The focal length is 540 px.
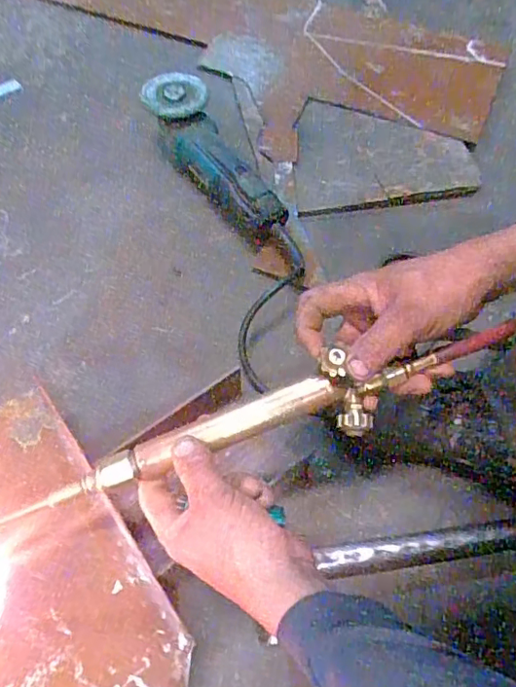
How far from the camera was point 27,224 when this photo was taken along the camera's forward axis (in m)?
0.769

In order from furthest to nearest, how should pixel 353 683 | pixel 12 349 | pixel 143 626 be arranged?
pixel 12 349 > pixel 143 626 > pixel 353 683

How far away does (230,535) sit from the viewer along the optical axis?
0.346m

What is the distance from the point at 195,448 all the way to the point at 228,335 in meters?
0.320

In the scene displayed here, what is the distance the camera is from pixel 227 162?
744mm

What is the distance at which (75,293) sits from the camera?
0.716 m

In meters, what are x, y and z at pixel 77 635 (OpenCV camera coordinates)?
(-0.146, 0.237, 0.441)

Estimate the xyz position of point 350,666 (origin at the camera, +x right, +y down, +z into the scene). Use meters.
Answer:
(0.051, 0.176, 0.297)

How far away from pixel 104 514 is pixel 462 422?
349mm

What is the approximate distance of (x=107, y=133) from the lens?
80.4cm

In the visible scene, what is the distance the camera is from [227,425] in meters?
0.411

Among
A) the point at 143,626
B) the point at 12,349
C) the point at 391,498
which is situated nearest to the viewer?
the point at 143,626

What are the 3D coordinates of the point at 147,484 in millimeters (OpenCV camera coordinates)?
(-84, 107, 413)

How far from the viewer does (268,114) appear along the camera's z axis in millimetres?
887

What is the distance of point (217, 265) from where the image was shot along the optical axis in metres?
0.730

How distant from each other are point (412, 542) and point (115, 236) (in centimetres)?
54.5

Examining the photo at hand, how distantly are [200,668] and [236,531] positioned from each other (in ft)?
0.772

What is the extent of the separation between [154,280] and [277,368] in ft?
0.688

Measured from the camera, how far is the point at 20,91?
893 millimetres

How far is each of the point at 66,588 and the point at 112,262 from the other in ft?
1.423

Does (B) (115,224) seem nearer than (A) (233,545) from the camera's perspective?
No

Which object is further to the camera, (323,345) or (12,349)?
(12,349)
